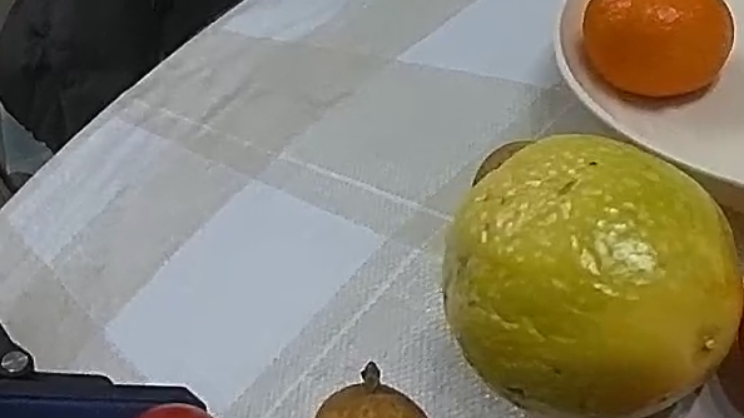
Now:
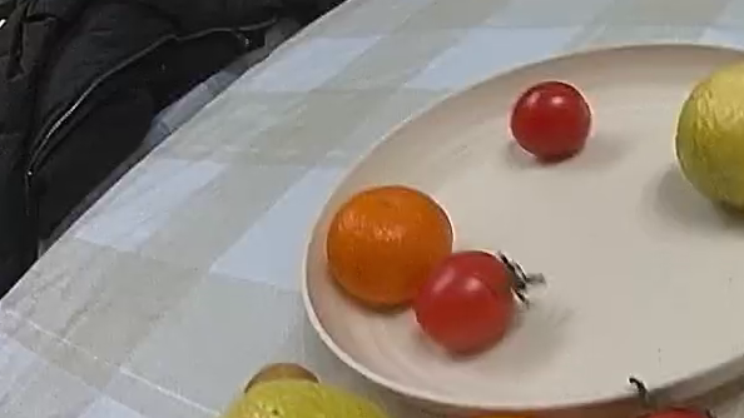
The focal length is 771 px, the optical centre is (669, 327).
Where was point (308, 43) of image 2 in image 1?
out of view
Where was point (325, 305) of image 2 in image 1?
[585, 85]
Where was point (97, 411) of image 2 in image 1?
[248, 198]
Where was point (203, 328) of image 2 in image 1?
[393, 115]
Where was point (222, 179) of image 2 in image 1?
out of view
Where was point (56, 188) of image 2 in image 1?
[187, 3]
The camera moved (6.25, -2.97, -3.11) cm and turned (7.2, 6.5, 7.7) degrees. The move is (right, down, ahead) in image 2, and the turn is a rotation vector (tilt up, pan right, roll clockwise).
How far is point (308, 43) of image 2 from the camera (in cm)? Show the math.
Match in image 1: out of view, so can't triangulate
Depth ≈ 52.6 cm
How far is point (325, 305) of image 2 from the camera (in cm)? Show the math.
Match in image 1: (585, 85)
Lens distortion: too large to triangulate
Depth ≈ 24.6 cm
